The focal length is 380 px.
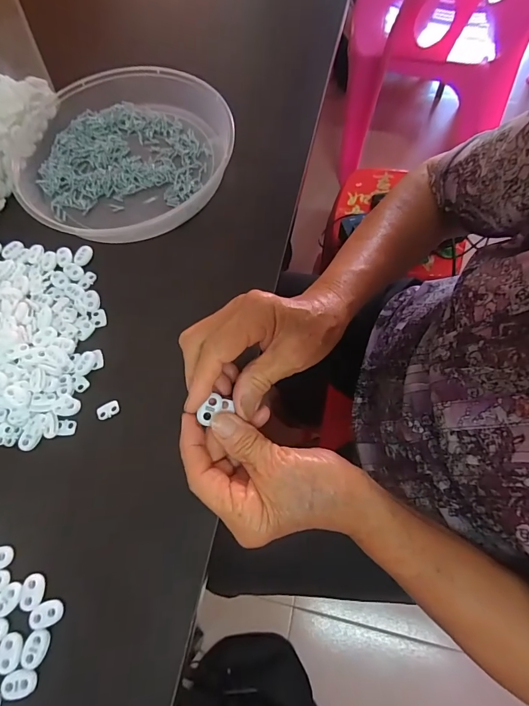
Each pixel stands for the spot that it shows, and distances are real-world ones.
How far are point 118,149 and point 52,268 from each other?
170 millimetres

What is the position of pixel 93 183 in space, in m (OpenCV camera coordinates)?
(-0.190, -0.189, 0.427)

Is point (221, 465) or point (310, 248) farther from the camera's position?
point (310, 248)

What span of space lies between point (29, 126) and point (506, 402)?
1.840 ft

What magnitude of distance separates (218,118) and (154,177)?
0.100m

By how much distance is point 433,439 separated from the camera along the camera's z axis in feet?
1.066

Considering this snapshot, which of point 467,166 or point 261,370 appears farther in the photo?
point 467,166

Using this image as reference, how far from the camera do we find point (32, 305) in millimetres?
371

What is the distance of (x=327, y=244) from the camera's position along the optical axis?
758 millimetres

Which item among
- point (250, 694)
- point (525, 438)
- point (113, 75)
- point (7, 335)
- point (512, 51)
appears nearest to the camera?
point (525, 438)

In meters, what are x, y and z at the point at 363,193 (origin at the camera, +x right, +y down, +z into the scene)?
(0.207, -0.334, 0.788)

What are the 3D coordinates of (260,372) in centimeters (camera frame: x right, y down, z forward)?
(-0.2, 1.3, 26.4)

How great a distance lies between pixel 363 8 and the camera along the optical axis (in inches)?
44.73

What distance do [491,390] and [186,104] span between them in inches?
17.79

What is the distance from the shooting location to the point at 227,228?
41.4 centimetres

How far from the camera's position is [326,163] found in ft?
4.168

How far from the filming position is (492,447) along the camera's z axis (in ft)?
0.880

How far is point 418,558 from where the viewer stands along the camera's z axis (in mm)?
253

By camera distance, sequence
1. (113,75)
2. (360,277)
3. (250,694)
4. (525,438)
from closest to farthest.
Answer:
1. (525,438)
2. (360,277)
3. (113,75)
4. (250,694)

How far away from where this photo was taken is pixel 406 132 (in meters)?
1.517

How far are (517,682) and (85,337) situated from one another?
42.1 centimetres

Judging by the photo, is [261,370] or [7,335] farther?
[7,335]

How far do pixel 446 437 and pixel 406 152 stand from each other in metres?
1.593
